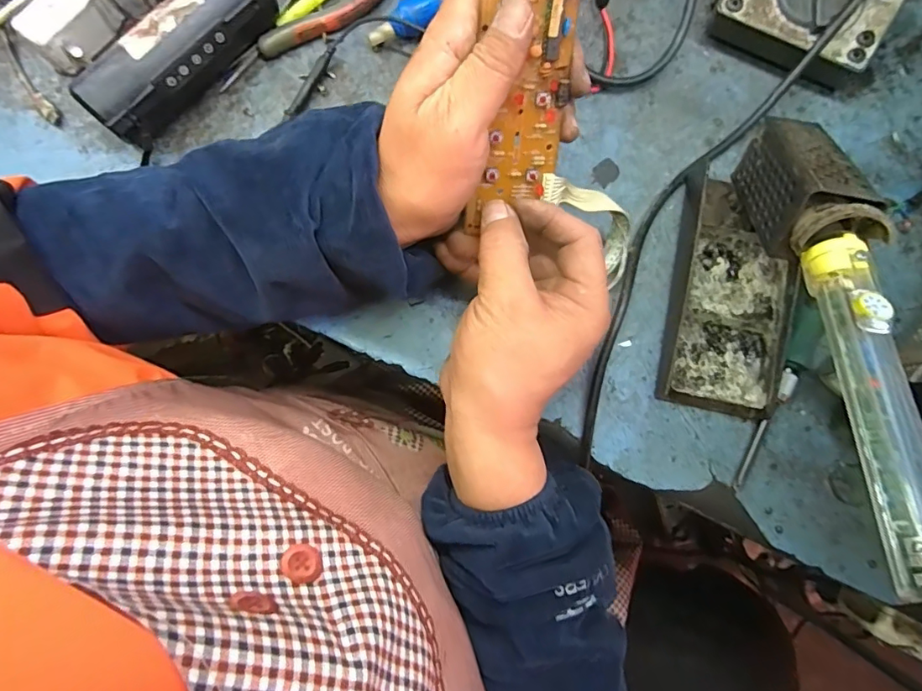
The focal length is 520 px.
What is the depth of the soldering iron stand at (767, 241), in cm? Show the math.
Edges: (834, 140), (657, 397)
Real span ≈ 17.7 cm
Span in the image = √((834 - 657)² + (397 - 140)²) = 312 px
Depth = focal length · real span / span in the image = 520 · 17.7 / 312 = 29.5 cm
